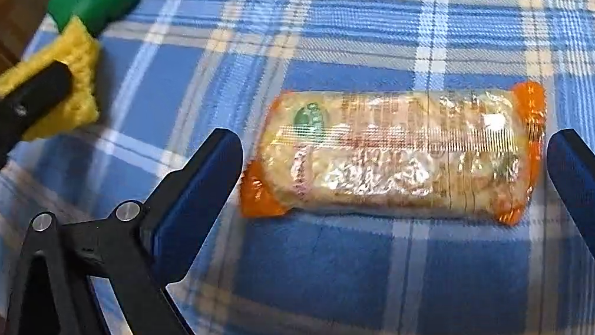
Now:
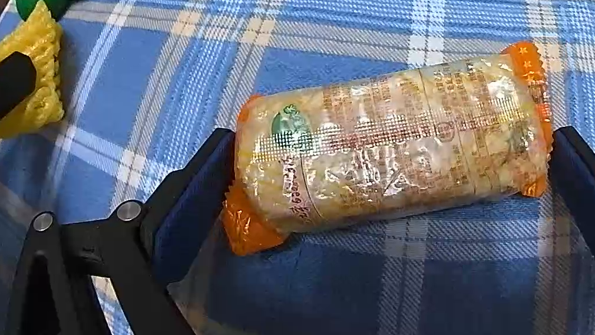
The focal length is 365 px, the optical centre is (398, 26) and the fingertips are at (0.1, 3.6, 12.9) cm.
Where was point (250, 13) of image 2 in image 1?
[276, 31]
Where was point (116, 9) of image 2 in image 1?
[152, 29]
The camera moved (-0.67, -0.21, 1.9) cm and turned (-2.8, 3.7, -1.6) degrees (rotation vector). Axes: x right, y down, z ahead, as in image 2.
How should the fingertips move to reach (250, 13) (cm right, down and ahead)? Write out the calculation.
Same point in image 1: (276, 31)
Lens distortion: small
Corrected for the turn = (276, 31) rotated by (2.8, -3.7, 1.6) degrees = (249, 9)
Shift in y = 9 - 13 = -4 px, too small to triangulate
Depth: about 13.9 cm
Right of the camera: about -6.0 cm
Down from the camera: about -0.5 cm
From the fingertips = (right, down, depth) - fingertips = (-6.0, -0.5, 13.9) - (0.1, 3.6, 12.9) = (-6.1, -4.1, 1.0) cm
Would the fingertips close on that exact spot? no
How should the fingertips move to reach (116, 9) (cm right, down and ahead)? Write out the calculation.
Same point in image 1: (152, 29)
Lens distortion: too large to triangulate
Depth: about 14.1 cm
Right of the camera: about -14.0 cm
Down from the camera: about -0.8 cm
From the fingertips = (right, down, depth) - fingertips = (-14.0, -0.8, 14.1) - (0.1, 3.6, 12.9) = (-14.1, -4.4, 1.2) cm
Would the fingertips close on that exact spot? no
